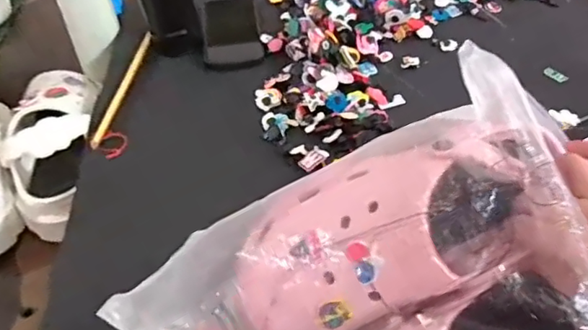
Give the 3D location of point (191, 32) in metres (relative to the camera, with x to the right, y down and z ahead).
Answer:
(-0.128, -0.174, 0.737)

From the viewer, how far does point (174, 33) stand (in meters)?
0.732

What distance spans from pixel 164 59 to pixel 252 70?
0.115 metres

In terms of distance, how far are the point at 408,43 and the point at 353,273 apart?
46.6 centimetres

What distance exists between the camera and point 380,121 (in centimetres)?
61.7

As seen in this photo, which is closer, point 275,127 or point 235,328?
point 235,328

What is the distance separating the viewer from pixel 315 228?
371 mm

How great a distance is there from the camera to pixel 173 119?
68.2 cm

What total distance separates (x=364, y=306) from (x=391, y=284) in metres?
0.023

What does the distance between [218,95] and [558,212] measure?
487 mm

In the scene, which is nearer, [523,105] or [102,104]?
[523,105]

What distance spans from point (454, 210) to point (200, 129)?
40.8cm

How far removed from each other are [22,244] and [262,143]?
0.308 meters

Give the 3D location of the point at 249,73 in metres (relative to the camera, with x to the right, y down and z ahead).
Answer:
(-0.053, -0.119, 0.716)

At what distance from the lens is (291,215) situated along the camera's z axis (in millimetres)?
388

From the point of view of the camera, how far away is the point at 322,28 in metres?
0.719

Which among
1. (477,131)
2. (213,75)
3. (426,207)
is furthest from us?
(213,75)

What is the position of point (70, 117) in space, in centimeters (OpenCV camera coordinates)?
(-25.3, -5.6, 69.2)

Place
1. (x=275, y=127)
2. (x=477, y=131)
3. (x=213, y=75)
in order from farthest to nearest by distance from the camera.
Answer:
(x=213, y=75)
(x=275, y=127)
(x=477, y=131)

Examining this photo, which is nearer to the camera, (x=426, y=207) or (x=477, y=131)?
(x=426, y=207)

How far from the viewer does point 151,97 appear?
0.708 metres

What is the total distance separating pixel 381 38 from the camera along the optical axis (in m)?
0.743

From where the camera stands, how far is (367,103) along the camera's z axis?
64.5 centimetres
